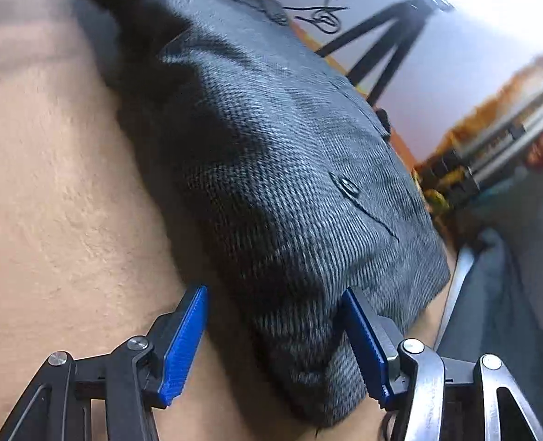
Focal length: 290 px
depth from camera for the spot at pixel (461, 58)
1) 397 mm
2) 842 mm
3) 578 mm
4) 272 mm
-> 4) 272 mm
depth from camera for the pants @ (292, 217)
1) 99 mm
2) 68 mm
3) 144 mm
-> 1) 99 mm
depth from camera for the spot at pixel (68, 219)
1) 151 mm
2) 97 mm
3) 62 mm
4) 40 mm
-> 2) 97 mm
